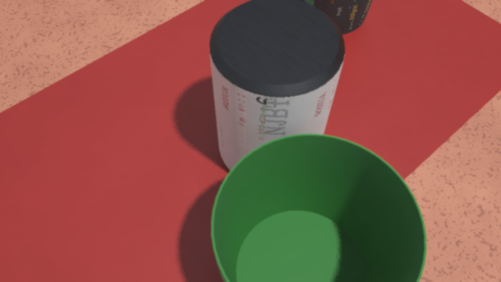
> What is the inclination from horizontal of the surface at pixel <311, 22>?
0 degrees
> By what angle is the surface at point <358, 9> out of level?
86 degrees
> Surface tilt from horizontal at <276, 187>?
81 degrees
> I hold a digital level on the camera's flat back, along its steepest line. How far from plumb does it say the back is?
58 degrees
